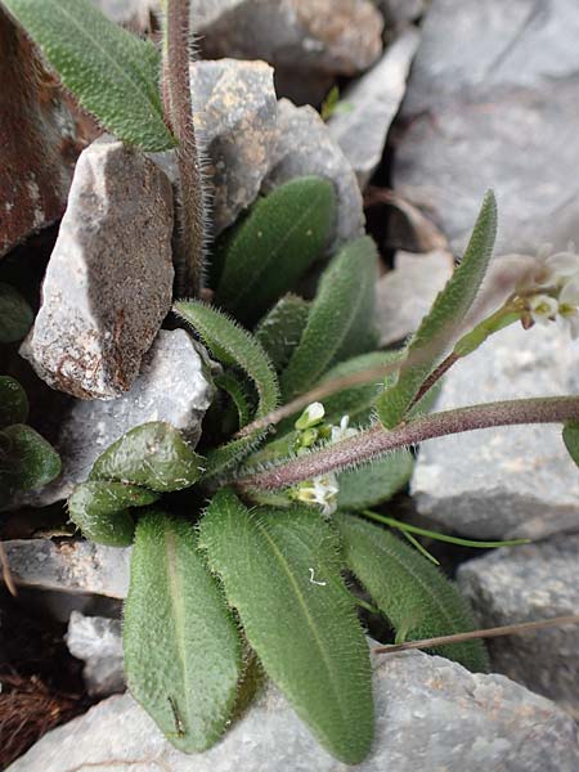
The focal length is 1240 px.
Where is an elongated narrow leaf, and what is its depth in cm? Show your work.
Location: (295, 614)
Edges: (225, 490), (364, 755)
Apparent span = √((364 − 225)² + (755 − 490)²) = 299 px
True span ≈ 3.3 cm
Depth = focal length × true span ÷ apparent span = 1240 × 3.3 ÷ 299 = 13.7 cm
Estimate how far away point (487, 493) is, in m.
0.16
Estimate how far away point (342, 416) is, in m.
0.16
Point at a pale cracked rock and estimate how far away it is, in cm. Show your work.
Location: (106, 274)
Edges: (80, 395), (129, 151)
Apparent span = √((129 − 80)² + (395 − 151)²) = 249 px
True span ≈ 2.8 cm
Depth = focal length × true span ÷ apparent span = 1240 × 2.8 ÷ 249 = 13.9 cm
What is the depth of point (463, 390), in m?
0.17
